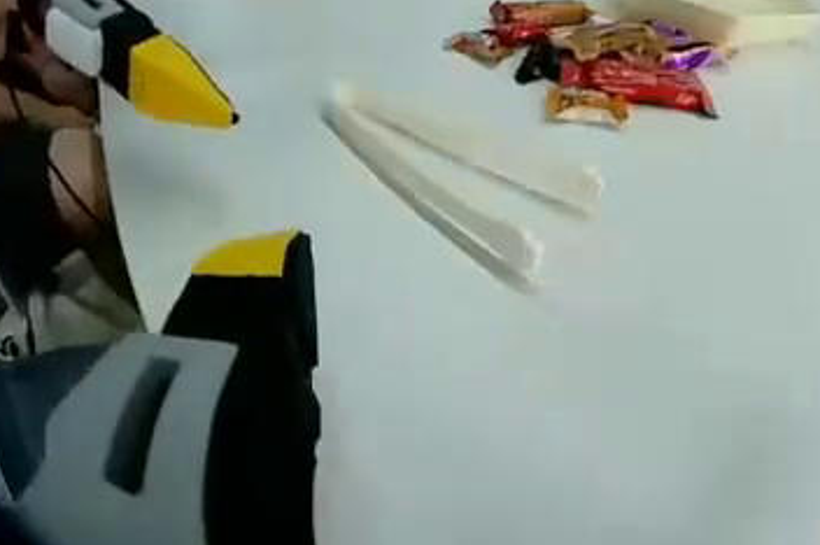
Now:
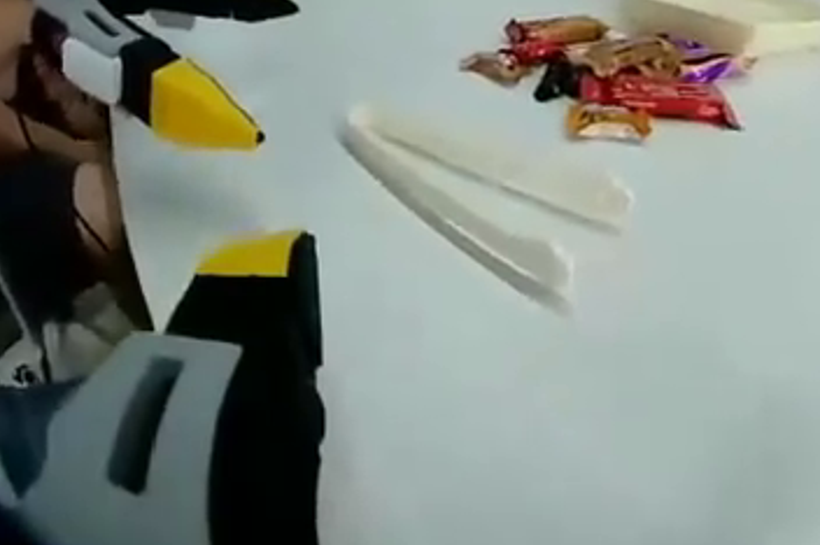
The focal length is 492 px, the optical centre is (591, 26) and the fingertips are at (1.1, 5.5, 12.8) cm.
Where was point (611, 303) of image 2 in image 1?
[589, 291]
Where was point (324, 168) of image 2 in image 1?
[307, 147]
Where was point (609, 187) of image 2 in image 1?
[581, 172]
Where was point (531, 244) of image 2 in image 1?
[506, 228]
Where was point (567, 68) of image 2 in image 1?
[548, 51]
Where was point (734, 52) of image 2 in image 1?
[717, 42]
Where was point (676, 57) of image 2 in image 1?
[659, 43]
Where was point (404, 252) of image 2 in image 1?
[382, 233]
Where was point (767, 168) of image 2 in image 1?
[747, 159]
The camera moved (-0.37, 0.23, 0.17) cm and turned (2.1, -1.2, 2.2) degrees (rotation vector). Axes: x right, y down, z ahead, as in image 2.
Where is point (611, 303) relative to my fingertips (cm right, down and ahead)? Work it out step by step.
Same point in image 1: (589, 291)
Lens distortion: too large to triangulate
Depth ≈ 14.8 cm
Right of the camera ≈ 0.7 cm
Down from the camera ≈ 9.4 cm
From the fingertips = (right, down, depth) − fingertips = (0.7, 9.4, 14.8) − (1.1, 5.5, 12.8) = (-0.4, 3.9, 2.0) cm
Between the fingers? no
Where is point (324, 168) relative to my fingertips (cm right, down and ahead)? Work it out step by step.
Same point in image 1: (307, 147)
Lens distortion: too large to triangulate
Depth ≈ 19.3 cm
Right of the camera ≈ -12.1 cm
Down from the camera ≈ 6.5 cm
From the fingertips = (right, down, depth) − fingertips = (-12.1, 6.5, 19.3) − (1.1, 5.5, 12.8) = (-13.2, 1.0, 6.5) cm
Between the fingers? no
